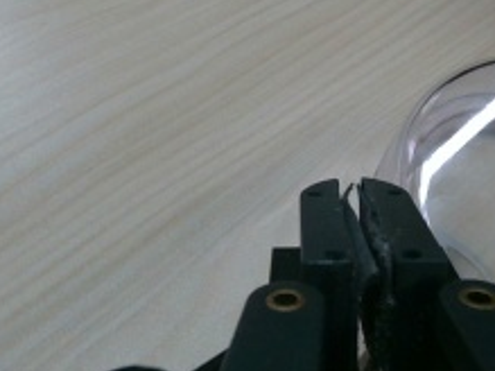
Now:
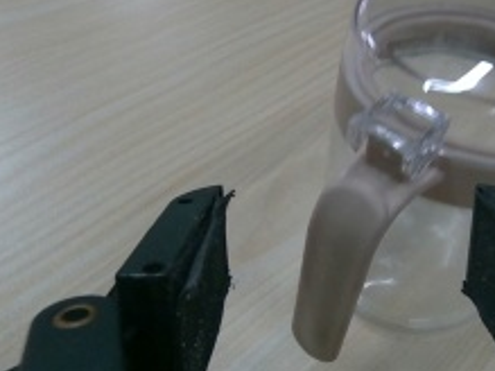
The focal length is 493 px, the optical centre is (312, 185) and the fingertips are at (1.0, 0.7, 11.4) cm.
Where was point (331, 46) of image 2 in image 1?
[360, 31]
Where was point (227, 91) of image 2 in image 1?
[238, 91]
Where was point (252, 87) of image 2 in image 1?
[266, 86]
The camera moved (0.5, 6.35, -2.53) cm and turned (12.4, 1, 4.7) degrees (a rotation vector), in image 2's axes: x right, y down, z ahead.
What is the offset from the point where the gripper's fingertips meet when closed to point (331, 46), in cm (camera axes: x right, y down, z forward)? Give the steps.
Same point in image 1: (360, 31)
Lens distortion: small
With the camera's turn undone = (360, 31) rotated by (-12.4, -1, -4.7) degrees = (341, 139)
Parallax in y = 139 − 46 = 93 px
Pixels from centre = 139 − 185 = -46 px
Depth = (focal length × move down − pixels from centre × move ahead) / parallax = (493 × 6.35 − (-46) × (-2.53)) / 93 = (3130.55 − 116.38) / 93 = 3014.17 / 93 = 32.4 cm
Right of the camera = (x − centre x) × depth / focal length = (331 − 312) × 32.4 / 493 = 1.2 cm
Down from the camera = (y − centre y) × depth / focal length = (46 − 185) × 32.4 / 493 = -9.1 cm
Offset = (right, down, depth) − fingertips = (1.2, -9.1, 32.4) − (1.0, 0.7, 11.4) = (0.2, -9.8, 21.0) cm
Between the fingers? no
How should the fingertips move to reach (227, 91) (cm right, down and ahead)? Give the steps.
Same point in image 1: (238, 91)
Lens distortion: small
With the camera's turn undone = (238, 91) rotated by (-12.4, -1, -4.7) degrees = (227, 205)
Parallax in y = 205 − 91 = 114 px
Pixels from centre = 205 − 185 = 20 px
Depth = (focal length × move down − pixels from centre × move ahead) / parallax = (493 × 6.35 − 20 × (-2.53)) / 114 = (3130.55 − (-50.6)) / 114 = 3181.15 / 114 = 27.9 cm
Right of the camera = (x − centre x) × depth / focal length = (227 − 312) × 27.9 / 493 = -4.8 cm
Down from the camera = (y − centre y) × depth / focal length = (91 − 185) × 27.9 / 493 = -5.3 cm
Offset = (right, down, depth) − fingertips = (-4.8, -5.3, 27.9) − (1.0, 0.7, 11.4) = (-5.8, -6.0, 16.5) cm
Between the fingers? no
